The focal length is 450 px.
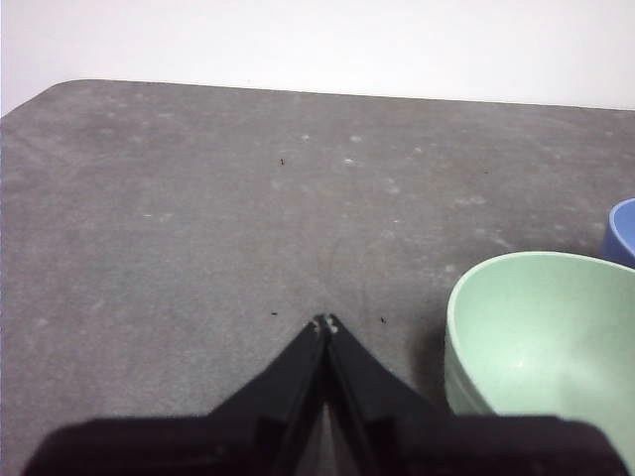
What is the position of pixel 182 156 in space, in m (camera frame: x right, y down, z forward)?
(-0.162, -0.094, 0.511)

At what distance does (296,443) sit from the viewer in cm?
8.3

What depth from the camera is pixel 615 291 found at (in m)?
0.25

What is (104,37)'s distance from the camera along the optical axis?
2.324 ft

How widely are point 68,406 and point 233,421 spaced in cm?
22.9

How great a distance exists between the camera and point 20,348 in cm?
26.8

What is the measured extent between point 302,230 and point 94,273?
16.6cm

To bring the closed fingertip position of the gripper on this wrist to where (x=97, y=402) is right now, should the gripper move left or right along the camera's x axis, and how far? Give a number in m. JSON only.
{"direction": "left", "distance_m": 0.121}

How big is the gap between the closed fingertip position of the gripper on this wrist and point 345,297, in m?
0.20

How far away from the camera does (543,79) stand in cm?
78.0

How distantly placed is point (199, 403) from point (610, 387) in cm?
22.5

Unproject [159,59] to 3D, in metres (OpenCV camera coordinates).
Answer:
(-0.268, -0.289, 0.732)

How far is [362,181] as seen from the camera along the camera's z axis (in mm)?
492

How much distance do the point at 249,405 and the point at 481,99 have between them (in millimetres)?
817

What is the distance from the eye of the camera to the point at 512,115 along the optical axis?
2.422 ft

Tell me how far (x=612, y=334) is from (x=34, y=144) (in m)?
0.57

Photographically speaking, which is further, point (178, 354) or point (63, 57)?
point (63, 57)

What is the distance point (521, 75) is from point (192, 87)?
21.79 inches

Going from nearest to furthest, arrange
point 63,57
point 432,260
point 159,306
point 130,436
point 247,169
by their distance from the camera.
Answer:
point 130,436 < point 159,306 < point 432,260 < point 247,169 < point 63,57

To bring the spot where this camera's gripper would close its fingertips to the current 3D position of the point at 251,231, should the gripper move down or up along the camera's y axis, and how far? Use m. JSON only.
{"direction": "up", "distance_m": 0.033}

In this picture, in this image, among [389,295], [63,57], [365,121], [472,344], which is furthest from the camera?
[63,57]

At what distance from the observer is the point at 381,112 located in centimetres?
70.4

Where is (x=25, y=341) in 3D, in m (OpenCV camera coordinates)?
(-0.181, 0.062, 0.273)

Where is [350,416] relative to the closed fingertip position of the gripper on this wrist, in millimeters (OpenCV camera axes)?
(5, 6, -48)

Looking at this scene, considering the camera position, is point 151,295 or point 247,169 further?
point 247,169

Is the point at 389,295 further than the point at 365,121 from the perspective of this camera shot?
No

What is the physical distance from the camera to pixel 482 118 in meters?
0.71
